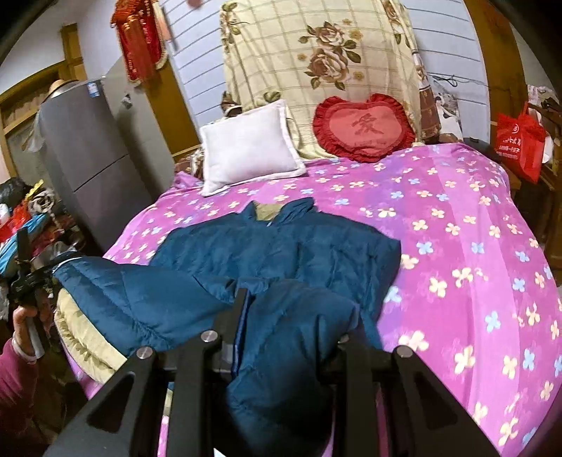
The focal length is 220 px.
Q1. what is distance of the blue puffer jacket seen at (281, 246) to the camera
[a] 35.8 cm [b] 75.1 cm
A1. [a]

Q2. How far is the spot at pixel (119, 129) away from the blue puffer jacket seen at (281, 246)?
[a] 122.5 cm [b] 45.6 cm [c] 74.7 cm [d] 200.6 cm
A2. [d]

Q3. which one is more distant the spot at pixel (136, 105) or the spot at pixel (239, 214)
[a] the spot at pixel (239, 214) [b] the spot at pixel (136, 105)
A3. [b]

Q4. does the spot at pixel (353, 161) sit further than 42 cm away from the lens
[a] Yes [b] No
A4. [a]

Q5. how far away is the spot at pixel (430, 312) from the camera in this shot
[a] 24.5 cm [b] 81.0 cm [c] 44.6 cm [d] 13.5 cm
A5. [a]

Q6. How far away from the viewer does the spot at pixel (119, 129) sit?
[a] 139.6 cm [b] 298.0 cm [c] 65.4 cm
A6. [a]

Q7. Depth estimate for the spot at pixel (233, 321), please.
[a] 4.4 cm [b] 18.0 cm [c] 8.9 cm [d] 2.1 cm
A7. [c]

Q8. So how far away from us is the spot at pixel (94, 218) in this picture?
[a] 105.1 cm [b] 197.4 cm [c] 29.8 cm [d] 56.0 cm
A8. [a]

